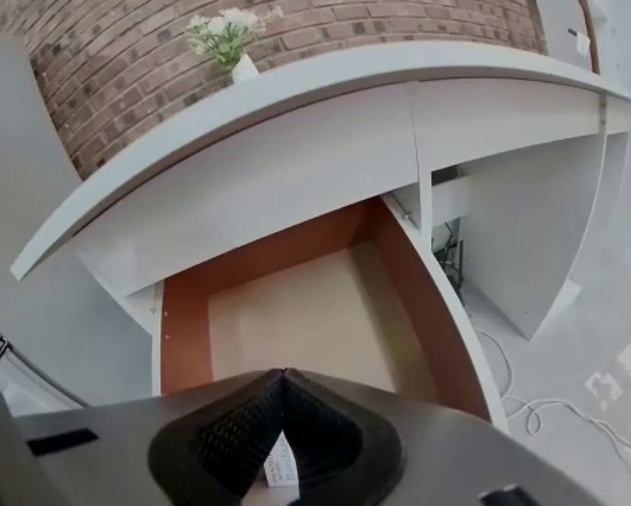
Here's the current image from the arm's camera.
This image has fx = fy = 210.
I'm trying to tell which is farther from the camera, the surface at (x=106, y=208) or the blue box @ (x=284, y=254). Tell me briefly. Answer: I can't see the blue box here.
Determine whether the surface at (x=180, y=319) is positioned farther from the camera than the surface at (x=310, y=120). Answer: Yes.
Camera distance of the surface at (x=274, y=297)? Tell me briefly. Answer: Roughly 30cm from the viewpoint.
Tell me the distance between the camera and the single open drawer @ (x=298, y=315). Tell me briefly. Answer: Around 28cm.
